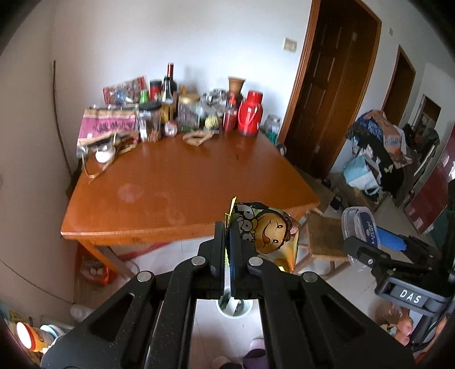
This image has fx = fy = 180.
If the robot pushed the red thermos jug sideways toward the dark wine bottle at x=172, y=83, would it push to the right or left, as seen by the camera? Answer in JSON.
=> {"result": "left"}
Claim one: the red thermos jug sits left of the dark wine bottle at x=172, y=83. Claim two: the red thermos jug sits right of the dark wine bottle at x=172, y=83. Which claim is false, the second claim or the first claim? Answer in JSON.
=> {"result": "the first claim"}
